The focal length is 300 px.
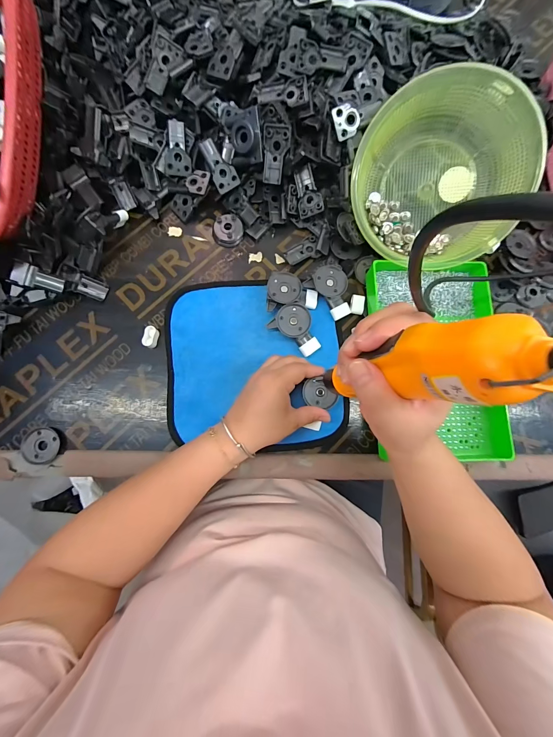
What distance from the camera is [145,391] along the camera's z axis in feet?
1.220

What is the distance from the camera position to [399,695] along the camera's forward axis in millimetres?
179

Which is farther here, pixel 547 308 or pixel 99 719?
pixel 547 308

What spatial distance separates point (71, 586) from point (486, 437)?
0.458 metres

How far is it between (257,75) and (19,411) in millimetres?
497

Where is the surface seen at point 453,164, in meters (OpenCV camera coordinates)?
(0.221, -0.256, 0.370)

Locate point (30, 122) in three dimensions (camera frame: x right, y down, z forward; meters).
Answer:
(-0.272, -0.271, 0.327)

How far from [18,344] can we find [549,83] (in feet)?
2.654

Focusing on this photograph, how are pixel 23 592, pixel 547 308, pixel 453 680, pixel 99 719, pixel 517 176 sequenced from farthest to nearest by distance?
pixel 547 308, pixel 517 176, pixel 23 592, pixel 453 680, pixel 99 719

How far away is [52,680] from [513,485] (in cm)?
65.2

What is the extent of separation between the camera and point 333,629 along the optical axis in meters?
0.213

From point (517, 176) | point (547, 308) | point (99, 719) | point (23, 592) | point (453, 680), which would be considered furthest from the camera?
point (547, 308)

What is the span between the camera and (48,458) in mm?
351

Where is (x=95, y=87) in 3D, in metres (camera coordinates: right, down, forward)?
(-0.222, -0.344, 0.363)

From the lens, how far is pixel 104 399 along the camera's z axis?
1.208 ft

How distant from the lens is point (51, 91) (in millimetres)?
360

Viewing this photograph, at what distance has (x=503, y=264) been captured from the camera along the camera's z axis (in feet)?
1.334

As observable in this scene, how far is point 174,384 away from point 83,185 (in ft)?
0.954

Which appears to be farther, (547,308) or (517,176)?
(547,308)

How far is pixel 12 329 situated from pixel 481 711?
554 millimetres

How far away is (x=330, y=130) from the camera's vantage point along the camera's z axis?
34.7 centimetres

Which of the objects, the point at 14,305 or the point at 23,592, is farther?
the point at 14,305

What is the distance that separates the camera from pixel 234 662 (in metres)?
0.194
